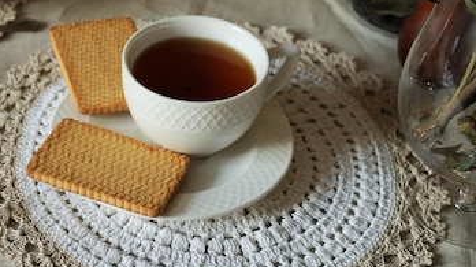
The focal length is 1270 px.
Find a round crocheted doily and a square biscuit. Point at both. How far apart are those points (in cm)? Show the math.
Round crocheted doily: pixel (230, 253), depth: about 77.8 cm
Square biscuit: pixel (108, 167), depth: about 79.1 cm
Gap in the image plane: about 9.2 cm
Depth gap = 79.1 - 77.8 = 1.3 cm
Distance = sqrt(gap in the image plane^2 + depth gap^2) = sqrt(9.2^2 + 1.3^2) = 9.3 cm
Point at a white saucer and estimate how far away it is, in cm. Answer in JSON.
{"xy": [218, 169], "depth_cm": 81.0}
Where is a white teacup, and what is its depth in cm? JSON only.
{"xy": [200, 82], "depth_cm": 81.6}
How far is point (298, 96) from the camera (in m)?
0.888
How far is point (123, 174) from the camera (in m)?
0.788
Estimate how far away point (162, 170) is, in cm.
79.0
